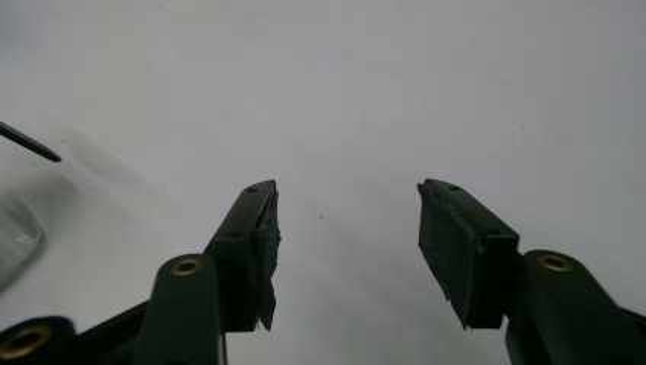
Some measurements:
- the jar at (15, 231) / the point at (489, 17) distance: 35 centimeters
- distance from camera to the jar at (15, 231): 19 centimeters
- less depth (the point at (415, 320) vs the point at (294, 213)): the point at (415, 320)
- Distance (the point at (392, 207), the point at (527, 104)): 11 centimeters
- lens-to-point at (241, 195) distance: 9 centimeters
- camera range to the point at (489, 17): 25 centimeters
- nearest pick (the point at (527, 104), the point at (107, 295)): the point at (107, 295)
